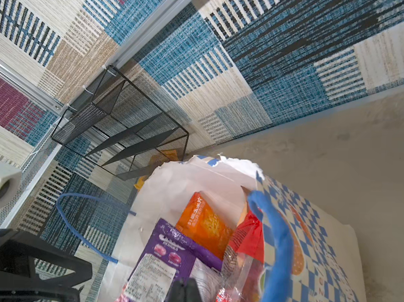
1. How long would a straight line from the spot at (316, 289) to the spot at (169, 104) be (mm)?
601 mm
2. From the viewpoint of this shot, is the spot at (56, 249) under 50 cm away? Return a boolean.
true
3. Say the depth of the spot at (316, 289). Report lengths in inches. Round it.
8 in
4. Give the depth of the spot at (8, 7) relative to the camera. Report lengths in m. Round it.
0.55 m
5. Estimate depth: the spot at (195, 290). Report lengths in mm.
81 mm
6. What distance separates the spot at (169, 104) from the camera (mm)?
716 mm
